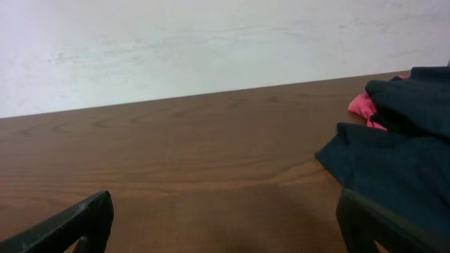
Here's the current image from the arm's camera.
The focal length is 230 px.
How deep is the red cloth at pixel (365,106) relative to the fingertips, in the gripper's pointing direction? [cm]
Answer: 32.1
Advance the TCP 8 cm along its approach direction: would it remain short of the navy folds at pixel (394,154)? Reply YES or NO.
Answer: YES
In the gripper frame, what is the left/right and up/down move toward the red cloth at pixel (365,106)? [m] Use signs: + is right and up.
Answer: (0.259, -0.069)
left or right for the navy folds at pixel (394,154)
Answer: right
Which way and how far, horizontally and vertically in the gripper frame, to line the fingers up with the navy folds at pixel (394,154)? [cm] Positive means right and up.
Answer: (22.3, -8.7)
